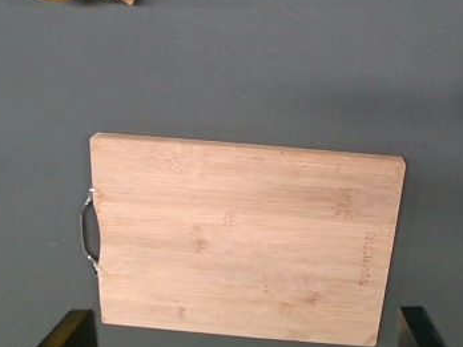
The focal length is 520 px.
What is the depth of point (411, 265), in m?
0.587
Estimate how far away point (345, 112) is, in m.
0.531
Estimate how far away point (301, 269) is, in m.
0.579
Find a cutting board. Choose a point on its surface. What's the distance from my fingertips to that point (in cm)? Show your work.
Where the fingertips would meet: pixel (249, 341), depth: about 16.4 cm
Cutting board: pixel (258, 241), depth: about 56.9 cm
Forward = object depth - fingertip depth = 56.9 - 16.4 = 40.5 cm
Right of the fingertips: about -1.5 cm
Down from the fingertips: about 4.2 cm
Total distance = sqrt(forward^2 + right^2 + down^2) = sqrt(40.5^2 + (-1.5)^2 + 4.2^2) = 40.7 cm
